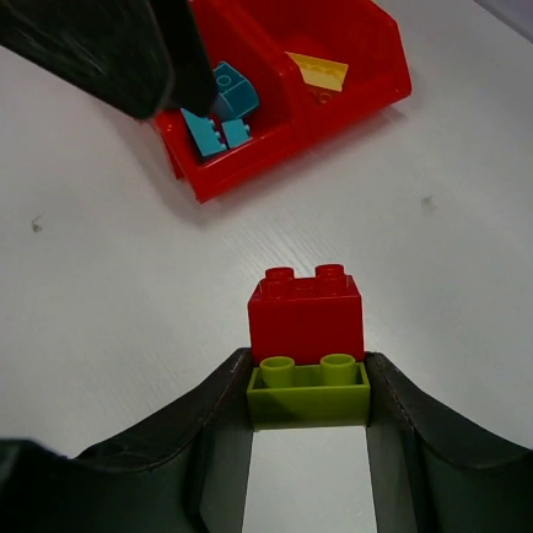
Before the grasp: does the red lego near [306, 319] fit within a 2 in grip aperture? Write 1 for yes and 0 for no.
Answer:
1
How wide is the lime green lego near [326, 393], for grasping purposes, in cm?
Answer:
about 1.6 cm
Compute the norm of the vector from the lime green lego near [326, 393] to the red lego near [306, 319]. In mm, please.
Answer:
about 22 mm
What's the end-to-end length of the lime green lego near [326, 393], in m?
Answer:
about 0.030 m
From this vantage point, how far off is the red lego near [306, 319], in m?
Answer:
about 0.133 m
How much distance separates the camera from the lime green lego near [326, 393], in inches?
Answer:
about 4.8 in
